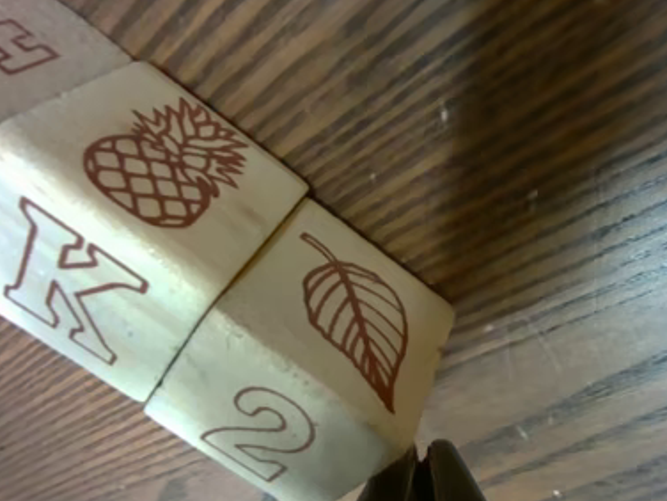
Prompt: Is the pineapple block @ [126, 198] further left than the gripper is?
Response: Yep.

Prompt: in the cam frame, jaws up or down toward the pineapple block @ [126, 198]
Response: Pointing the TCP at the pineapple block @ [126, 198] means moving it in the image up.

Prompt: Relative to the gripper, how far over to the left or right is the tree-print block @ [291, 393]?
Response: In the left-right direction, the tree-print block @ [291, 393] is displaced from the claw by 1.6 cm to the left.

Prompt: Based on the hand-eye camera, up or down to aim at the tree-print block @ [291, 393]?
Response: In the wrist camera image, pointing straight at the tree-print block @ [291, 393] requires the gripper to move up.

